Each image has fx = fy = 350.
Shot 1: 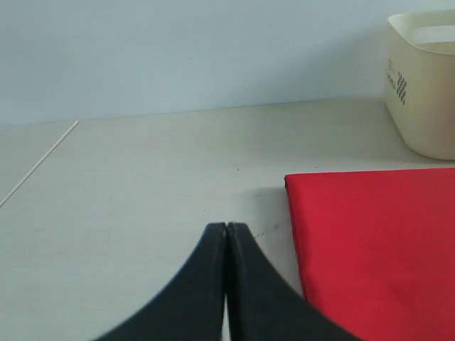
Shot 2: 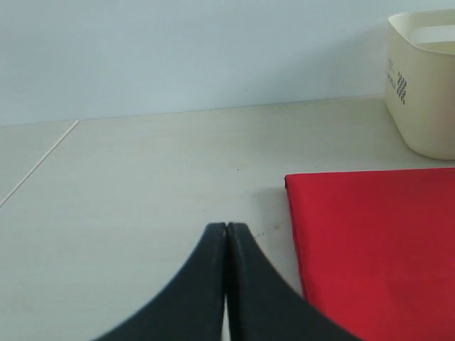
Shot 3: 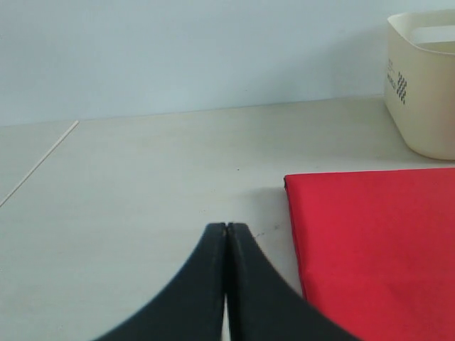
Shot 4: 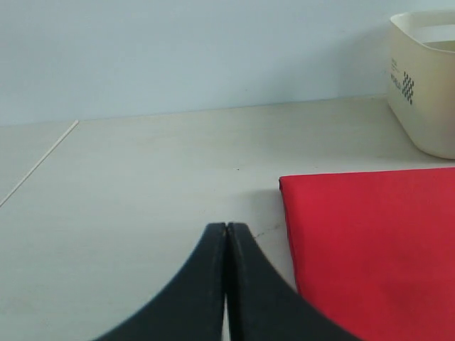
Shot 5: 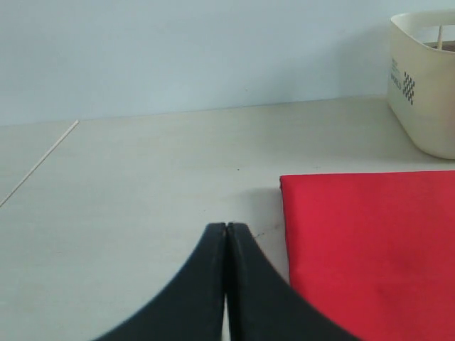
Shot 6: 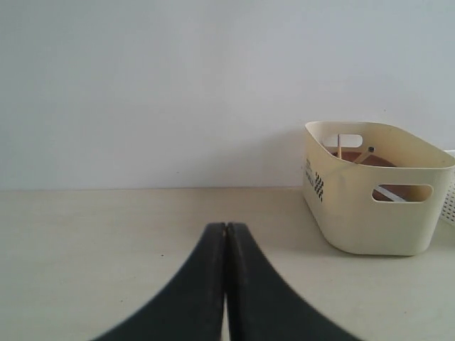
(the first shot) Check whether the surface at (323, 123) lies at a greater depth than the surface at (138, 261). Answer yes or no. Yes.
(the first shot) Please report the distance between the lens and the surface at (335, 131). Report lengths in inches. 22.5
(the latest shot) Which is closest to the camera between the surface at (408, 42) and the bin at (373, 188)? bin at (373, 188)
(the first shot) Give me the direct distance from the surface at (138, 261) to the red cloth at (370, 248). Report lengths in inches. 9.5
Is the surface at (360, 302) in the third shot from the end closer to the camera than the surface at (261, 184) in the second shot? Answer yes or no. Yes.
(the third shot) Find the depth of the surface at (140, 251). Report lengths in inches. 15.6
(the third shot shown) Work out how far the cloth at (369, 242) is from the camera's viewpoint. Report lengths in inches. 13.7
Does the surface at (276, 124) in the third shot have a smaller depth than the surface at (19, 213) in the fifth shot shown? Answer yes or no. No.
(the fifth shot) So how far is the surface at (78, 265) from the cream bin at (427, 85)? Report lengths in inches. 18.0
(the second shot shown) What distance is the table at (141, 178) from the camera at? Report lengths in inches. 20.5
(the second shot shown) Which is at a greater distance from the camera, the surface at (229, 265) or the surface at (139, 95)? surface at (139, 95)
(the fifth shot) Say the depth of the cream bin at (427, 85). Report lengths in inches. 17.1
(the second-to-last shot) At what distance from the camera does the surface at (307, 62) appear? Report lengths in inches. 24.8
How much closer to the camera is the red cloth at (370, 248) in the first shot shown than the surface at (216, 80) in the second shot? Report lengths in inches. 13.0
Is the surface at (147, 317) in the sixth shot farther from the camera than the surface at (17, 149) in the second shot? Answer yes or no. No.
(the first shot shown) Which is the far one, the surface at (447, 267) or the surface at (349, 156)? surface at (349, 156)
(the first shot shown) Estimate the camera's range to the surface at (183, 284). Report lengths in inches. 3.1
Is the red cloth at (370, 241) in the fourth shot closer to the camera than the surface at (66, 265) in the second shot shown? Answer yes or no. Yes.
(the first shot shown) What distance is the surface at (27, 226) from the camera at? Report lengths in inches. 18.0
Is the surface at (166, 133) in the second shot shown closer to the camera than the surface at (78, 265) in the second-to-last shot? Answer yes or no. No.
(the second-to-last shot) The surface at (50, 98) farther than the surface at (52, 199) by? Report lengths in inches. 8.1
